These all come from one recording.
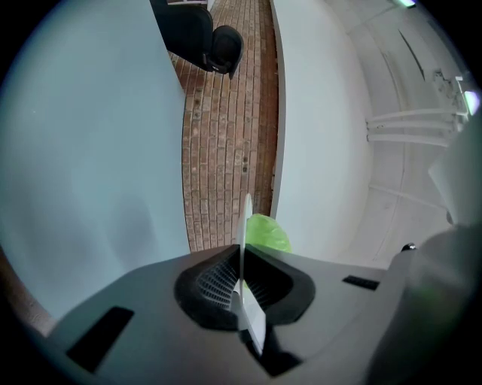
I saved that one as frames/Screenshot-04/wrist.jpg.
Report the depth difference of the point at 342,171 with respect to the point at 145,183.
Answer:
53.4 cm
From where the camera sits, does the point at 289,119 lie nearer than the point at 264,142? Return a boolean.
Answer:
true
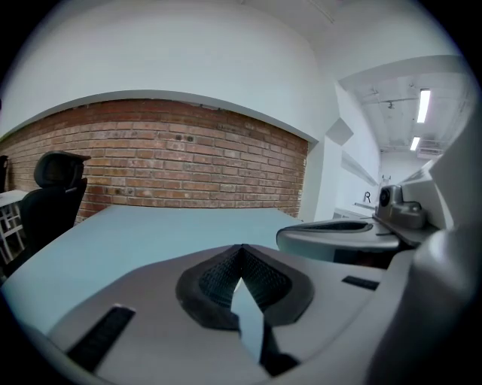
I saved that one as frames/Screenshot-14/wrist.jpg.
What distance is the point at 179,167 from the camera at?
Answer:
61.9 cm
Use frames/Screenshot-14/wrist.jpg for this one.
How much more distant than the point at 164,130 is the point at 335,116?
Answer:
35.6 cm
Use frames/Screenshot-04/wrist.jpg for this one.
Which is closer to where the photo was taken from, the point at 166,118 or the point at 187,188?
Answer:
the point at 166,118
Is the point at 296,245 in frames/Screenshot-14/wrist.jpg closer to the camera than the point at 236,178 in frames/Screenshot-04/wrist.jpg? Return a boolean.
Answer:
true
